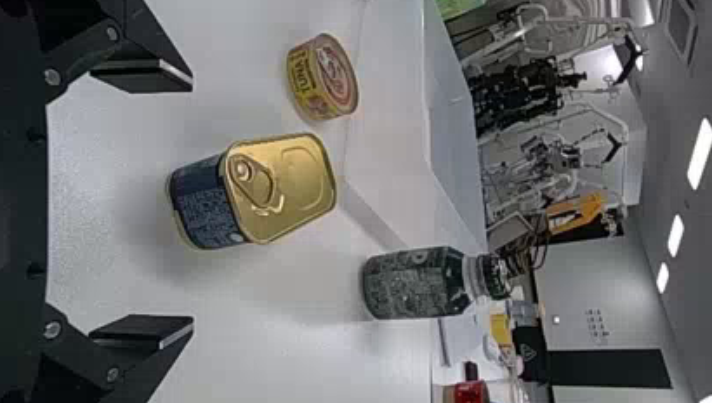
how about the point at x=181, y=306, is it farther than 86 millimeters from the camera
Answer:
yes
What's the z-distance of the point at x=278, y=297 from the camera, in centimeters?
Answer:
The point at x=278, y=297 is at a depth of 26.8 centimeters.
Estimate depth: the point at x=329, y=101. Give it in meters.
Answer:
From where the picture was taken, the point at x=329, y=101 is about 0.335 meters away.
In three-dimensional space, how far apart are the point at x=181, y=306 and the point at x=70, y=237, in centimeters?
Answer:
The segment joining the point at x=181, y=306 and the point at x=70, y=237 has a length of 6.3 centimeters.
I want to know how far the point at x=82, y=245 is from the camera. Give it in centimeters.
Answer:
The point at x=82, y=245 appears at a camera distance of 16.4 centimeters.
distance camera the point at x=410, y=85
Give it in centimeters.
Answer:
Along the camera's viewing axis, the point at x=410, y=85 is 39.6 centimeters out.
